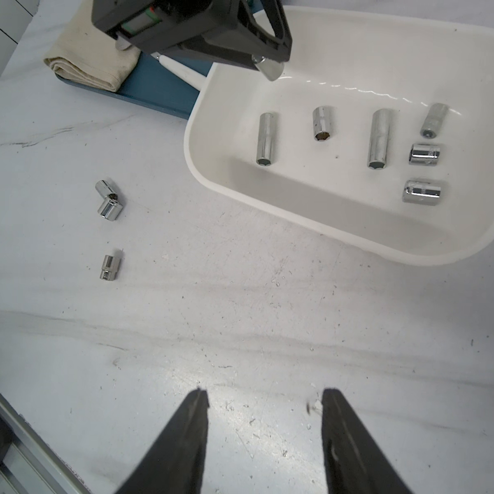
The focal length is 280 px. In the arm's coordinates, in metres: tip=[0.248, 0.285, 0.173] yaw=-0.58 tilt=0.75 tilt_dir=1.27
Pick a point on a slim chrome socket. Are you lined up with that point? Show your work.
Slim chrome socket: pixel (380, 120)
Spot straight below the gripper: (313, 356)
Gap right in the image ~ 0.071 m
Gap up in the image ~ 0.196 m
Image right, in the arm's axes = (cos(yaw), sin(yaw)) = (cos(-0.58), sin(-0.58)) = (0.836, -0.548)
Image up, in the arm's axes = (-sin(yaw), cos(yaw)) = (0.548, 0.836)
Move = gap right * image right + gap up * image up = 0.071 * (0.836, -0.548) + 0.196 * (0.548, 0.836) = (0.167, 0.125) m
Goal = tip + move = (0.248, 0.285) + (0.167, 0.125) = (0.415, 0.410) m
Distance to move = sqrt(0.167**2 + 0.125**2) = 0.209 m
Lined up (within 0.02 m)? 0.209 >= 0.02, so no
